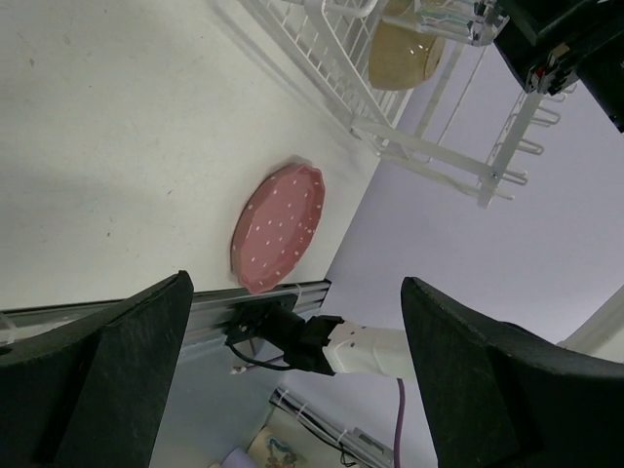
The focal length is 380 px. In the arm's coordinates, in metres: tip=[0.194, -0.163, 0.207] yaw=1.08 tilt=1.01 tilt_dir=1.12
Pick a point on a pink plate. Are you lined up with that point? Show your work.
Pink plate: at (278, 229)
Where the gripper would land if lowered straight down: (14, 127)
Error right in the picture ≈ 0.214 m
Error up in the picture ≈ -0.277 m
Picture right, in the arm's axes = (cos(yaw), sin(yaw)) = (cos(1.08), sin(1.08)) = (0.471, 0.882)
Picture up, in the arm's axes = (-sin(yaw), cos(yaw)) = (-0.882, 0.471)
Move = error right × picture right + error up × picture up = 0.214 × (0.471, 0.882) + (-0.277) × (-0.882, 0.471) = (0.345, 0.058) m
Goal = tip + move = (0.194, -0.163) + (0.345, 0.058) = (0.539, -0.105) m
Length of the move = √(0.345² + 0.058²) = 0.350 m
Lined up (within 0.02 m)? 0.350 ≥ 0.02, so no
